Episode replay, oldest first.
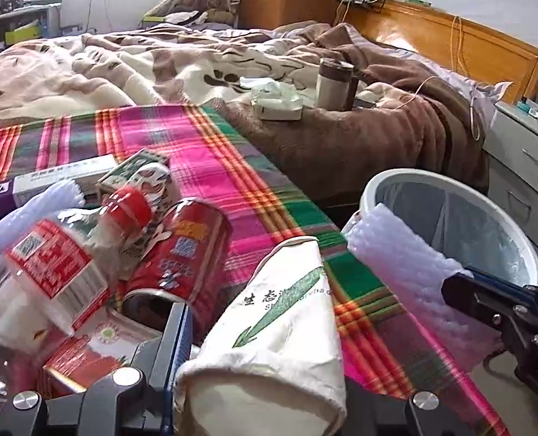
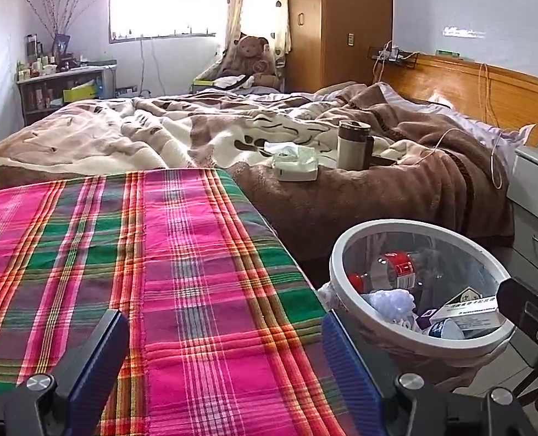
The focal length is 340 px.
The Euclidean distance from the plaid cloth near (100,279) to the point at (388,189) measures sixty-six centimetres.
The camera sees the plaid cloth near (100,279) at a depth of thirty-one centimetres.
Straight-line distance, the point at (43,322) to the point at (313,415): twenty-four centimetres.
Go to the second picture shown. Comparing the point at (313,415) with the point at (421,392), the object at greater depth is the point at (313,415).
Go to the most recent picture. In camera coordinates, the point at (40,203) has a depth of forty-three centimetres.
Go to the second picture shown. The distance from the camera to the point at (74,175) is sixty-seven centimetres.
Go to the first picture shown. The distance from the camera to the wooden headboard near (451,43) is one hundred twenty-five centimetres.
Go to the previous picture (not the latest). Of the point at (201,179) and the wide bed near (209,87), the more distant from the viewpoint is the wide bed near (209,87).
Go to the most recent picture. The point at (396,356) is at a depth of twenty-seven centimetres.
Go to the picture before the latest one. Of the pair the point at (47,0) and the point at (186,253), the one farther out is the point at (47,0).
